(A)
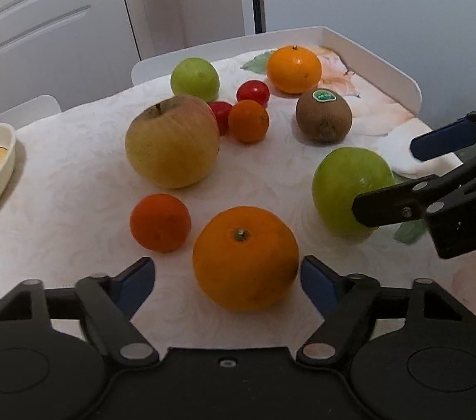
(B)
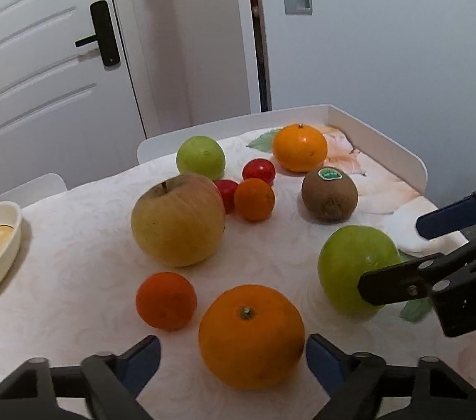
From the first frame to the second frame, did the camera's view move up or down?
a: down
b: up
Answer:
b
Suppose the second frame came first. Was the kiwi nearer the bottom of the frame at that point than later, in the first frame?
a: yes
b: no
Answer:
a
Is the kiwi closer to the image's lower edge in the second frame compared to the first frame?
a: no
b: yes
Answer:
b
